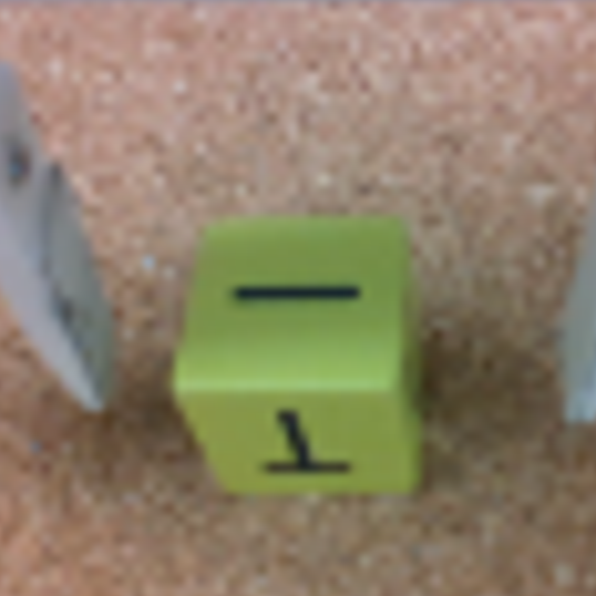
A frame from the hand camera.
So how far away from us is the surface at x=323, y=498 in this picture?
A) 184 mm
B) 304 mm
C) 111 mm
A
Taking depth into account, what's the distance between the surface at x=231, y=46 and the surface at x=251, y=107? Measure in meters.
0.022 m
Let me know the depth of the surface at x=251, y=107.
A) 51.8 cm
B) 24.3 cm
B
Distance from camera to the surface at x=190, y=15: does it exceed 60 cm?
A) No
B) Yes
A
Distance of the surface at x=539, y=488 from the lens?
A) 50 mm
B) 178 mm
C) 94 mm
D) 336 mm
B
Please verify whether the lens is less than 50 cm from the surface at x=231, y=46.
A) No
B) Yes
B
